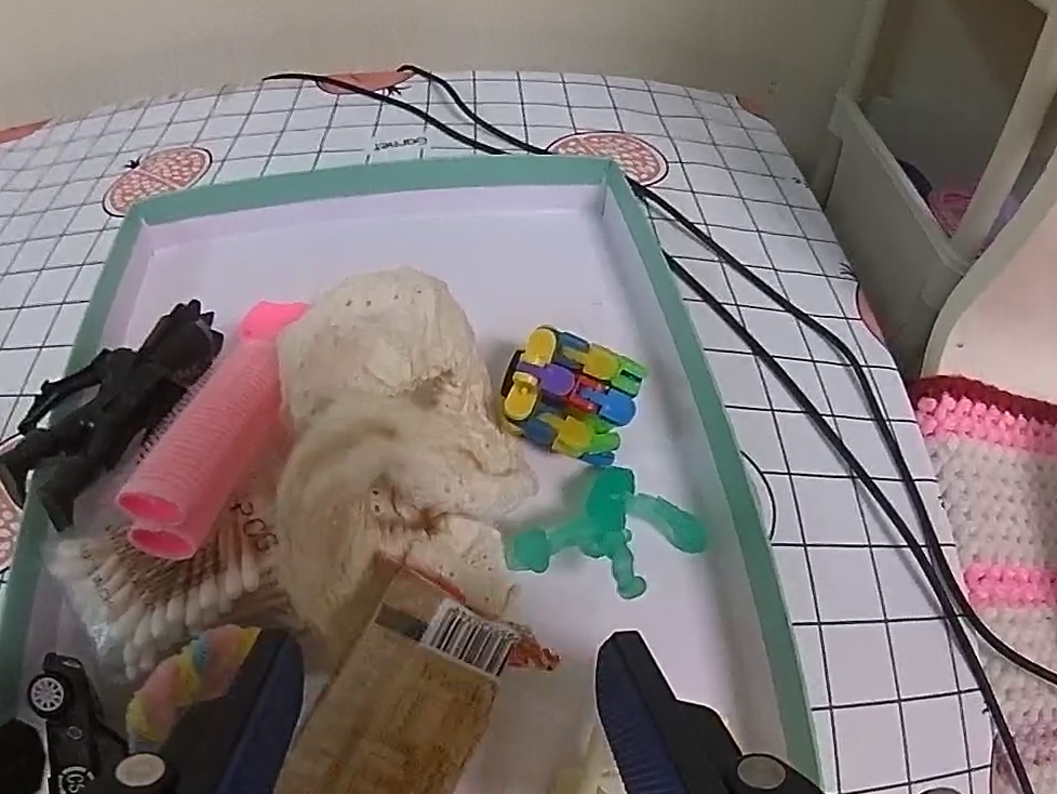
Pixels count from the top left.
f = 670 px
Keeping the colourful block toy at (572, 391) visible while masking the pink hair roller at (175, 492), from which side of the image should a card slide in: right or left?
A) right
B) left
B)
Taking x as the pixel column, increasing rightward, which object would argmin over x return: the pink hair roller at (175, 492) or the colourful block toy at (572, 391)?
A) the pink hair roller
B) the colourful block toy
A)
